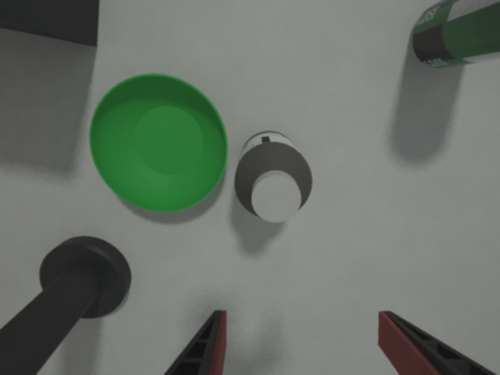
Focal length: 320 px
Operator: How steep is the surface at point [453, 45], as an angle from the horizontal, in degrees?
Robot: 90 deg
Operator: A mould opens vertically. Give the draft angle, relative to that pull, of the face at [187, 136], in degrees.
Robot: 90 deg
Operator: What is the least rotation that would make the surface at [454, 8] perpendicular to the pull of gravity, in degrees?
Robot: 90 deg
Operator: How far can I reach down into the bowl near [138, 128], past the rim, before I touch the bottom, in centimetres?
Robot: 3.3 centimeters
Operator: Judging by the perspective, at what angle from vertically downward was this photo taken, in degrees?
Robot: 16 deg
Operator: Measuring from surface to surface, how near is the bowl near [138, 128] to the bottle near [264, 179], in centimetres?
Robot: 1.0 centimeters
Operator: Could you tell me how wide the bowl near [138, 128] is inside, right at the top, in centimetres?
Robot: 11.4 centimeters
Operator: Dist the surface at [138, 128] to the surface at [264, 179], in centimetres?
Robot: 16.4 centimeters
